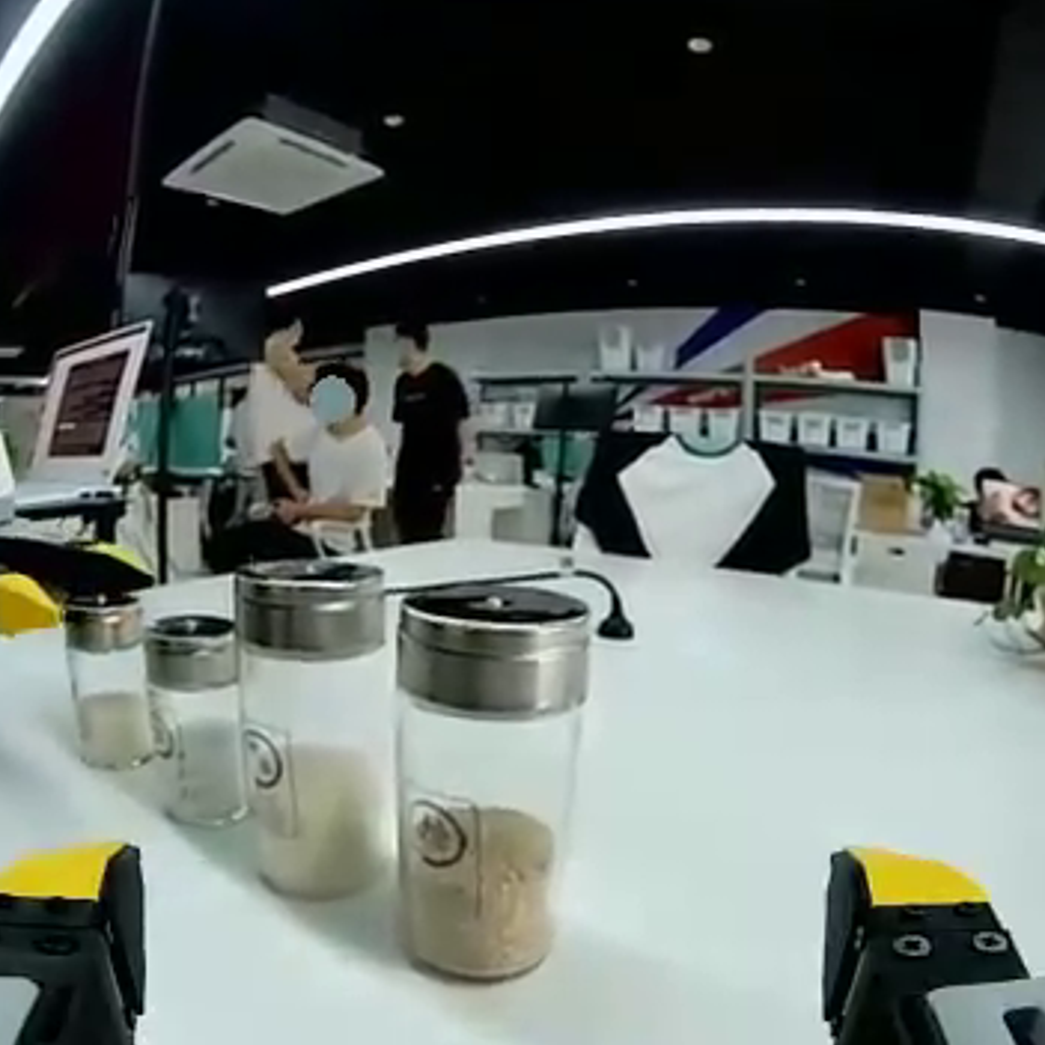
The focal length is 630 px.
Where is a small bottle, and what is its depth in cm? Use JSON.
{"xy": [189, 647], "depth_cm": 23.3}
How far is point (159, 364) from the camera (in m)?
1.809
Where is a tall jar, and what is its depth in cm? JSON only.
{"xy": [495, 662], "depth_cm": 15.2}
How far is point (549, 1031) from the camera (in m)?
0.150
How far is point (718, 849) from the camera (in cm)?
24.8
